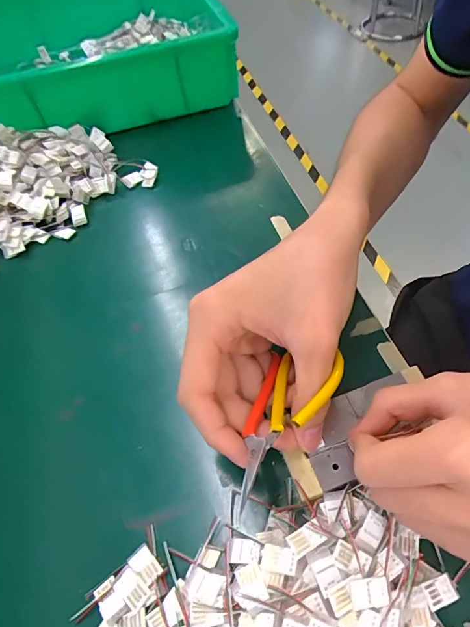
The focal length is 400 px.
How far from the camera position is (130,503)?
0.224 m

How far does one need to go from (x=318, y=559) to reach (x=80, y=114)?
462 mm

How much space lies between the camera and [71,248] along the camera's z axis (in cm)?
37.8

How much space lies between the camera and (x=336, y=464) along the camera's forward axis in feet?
0.688

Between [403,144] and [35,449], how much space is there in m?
0.461

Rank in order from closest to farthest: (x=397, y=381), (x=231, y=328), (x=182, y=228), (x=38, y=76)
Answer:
(x=231, y=328)
(x=397, y=381)
(x=182, y=228)
(x=38, y=76)

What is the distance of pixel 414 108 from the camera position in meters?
0.346

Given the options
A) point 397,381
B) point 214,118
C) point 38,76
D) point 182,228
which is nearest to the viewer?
point 397,381

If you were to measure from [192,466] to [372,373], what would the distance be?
12.5cm

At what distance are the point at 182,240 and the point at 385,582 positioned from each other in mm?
288

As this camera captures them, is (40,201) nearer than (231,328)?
No

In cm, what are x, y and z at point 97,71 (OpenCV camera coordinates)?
(-12.4, -22.4, 41.3)

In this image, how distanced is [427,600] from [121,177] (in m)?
0.412

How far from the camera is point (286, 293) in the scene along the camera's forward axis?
201mm

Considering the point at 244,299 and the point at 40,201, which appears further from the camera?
the point at 40,201

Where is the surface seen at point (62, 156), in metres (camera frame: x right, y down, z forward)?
(-0.161, -0.147, 0.417)

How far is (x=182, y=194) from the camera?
1.348 feet

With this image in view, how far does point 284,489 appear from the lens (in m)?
0.215

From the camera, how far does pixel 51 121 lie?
453 millimetres

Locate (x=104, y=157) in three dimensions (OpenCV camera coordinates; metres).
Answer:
(-0.129, -0.155, 0.439)

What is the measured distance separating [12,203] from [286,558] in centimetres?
37.4

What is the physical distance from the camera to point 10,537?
0.426m

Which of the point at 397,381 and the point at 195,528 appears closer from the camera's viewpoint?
the point at 195,528
